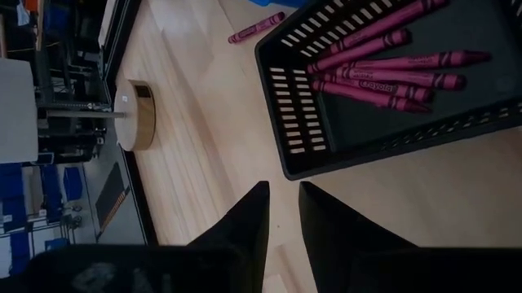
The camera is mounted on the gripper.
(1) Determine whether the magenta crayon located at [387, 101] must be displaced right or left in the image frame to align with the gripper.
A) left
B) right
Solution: A
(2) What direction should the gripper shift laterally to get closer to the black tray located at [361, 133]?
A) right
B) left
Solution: A
